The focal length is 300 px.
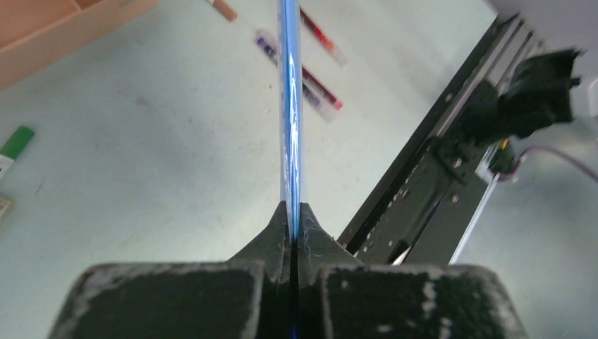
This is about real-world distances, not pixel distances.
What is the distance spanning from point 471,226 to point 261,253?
450 millimetres

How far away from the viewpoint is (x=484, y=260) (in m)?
0.440

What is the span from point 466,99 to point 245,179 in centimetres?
39.2

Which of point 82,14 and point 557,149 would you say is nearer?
point 82,14

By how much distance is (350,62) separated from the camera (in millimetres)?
435

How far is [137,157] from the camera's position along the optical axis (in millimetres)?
310

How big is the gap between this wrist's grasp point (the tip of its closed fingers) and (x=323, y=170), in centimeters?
23.6

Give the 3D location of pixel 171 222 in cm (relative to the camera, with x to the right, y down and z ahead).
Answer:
(-13.2, 5.2, 30.8)

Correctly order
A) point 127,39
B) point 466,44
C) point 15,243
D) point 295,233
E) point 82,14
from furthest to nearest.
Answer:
1. point 466,44
2. point 127,39
3. point 82,14
4. point 15,243
5. point 295,233

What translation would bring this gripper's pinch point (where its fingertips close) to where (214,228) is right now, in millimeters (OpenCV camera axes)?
(-90, 43, 172)

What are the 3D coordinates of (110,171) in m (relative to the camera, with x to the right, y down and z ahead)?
(-0.189, 0.000, 0.299)

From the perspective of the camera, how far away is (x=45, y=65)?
29.7 centimetres

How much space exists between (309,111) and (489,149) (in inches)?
12.38

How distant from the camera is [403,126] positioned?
445 millimetres

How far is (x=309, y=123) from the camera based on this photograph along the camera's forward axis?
1.280 feet

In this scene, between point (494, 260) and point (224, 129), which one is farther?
point (494, 260)

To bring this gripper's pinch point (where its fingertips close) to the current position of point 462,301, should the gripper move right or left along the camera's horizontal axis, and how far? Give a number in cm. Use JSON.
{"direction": "right", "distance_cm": 1.8}

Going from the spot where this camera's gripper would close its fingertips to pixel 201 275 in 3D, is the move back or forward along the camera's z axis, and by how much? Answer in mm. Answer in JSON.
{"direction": "back", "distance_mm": 116}

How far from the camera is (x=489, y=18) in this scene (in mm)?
580

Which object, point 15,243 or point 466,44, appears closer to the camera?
point 15,243

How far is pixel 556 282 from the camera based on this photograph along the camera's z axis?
19.03 inches

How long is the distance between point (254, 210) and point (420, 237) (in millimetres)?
228

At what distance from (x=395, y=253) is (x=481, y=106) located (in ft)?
0.851

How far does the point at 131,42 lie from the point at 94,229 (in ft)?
0.666

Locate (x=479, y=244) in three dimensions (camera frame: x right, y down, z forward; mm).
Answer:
(265, 108, 445)

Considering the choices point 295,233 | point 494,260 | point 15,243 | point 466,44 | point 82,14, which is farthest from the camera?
point 466,44

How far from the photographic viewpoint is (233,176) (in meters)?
0.341
